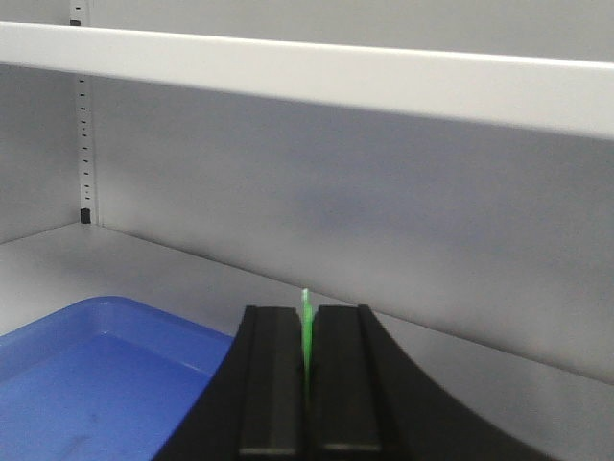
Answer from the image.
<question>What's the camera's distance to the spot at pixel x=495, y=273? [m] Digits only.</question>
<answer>0.489</answer>
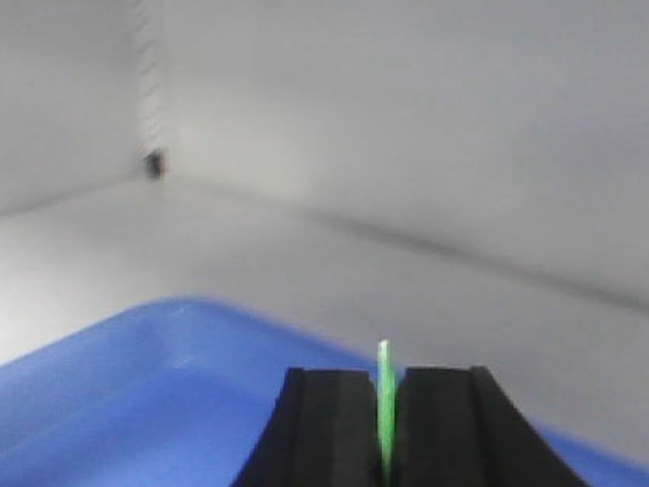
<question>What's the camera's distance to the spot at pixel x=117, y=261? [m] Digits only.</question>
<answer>0.562</answer>
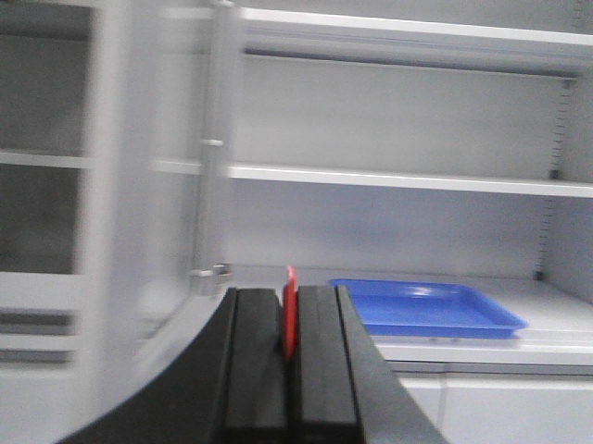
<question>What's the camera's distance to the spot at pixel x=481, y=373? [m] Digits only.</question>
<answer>0.810</answer>
